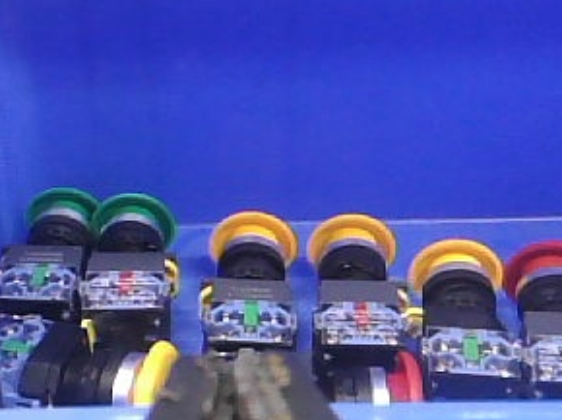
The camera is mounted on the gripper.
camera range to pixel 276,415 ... 4.0 inches
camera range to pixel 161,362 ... 13.1 inches
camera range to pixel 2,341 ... 13.7 inches
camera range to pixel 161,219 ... 16.7 inches
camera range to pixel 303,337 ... 15.6 inches
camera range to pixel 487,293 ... 14.9 inches
